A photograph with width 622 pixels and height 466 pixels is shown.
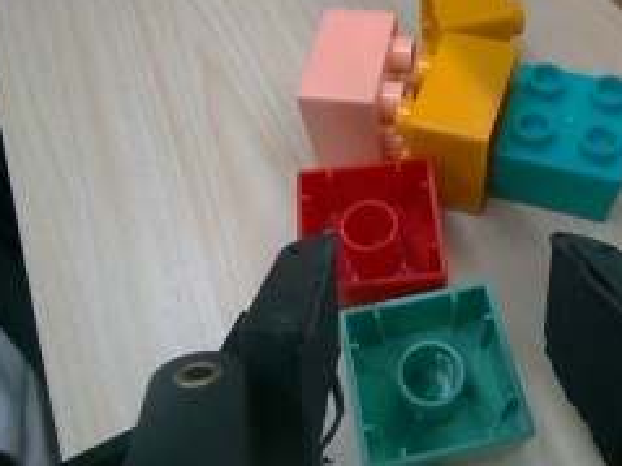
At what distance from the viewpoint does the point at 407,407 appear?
0.109m

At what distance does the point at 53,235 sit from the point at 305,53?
0.094 meters

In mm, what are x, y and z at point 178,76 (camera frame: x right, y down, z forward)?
(-42, -51, 194)

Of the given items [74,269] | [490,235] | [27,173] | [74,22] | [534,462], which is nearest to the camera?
[534,462]

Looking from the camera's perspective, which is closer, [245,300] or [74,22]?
[245,300]

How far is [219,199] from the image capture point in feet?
0.541

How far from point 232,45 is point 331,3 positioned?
0.037 m

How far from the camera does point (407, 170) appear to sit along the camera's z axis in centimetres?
13.0

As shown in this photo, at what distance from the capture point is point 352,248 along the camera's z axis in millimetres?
106

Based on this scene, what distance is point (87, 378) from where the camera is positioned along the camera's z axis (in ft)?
0.476

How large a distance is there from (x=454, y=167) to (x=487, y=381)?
1.97 inches

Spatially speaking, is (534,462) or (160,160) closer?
(534,462)

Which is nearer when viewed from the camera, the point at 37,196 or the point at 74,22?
the point at 37,196

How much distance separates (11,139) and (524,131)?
0.513 ft

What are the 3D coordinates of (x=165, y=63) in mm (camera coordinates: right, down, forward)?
(-47, -56, 198)

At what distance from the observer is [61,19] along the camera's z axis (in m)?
0.220

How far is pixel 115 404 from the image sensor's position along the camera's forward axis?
14.0 centimetres

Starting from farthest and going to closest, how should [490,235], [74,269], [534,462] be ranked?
[74,269]
[490,235]
[534,462]

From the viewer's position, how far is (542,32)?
0.571 feet

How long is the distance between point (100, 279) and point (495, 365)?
0.107 metres

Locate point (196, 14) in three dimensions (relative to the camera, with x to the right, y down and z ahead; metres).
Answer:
(-0.039, -0.077, 0.208)

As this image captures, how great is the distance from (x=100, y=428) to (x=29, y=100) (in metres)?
0.116

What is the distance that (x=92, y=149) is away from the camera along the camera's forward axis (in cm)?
18.4
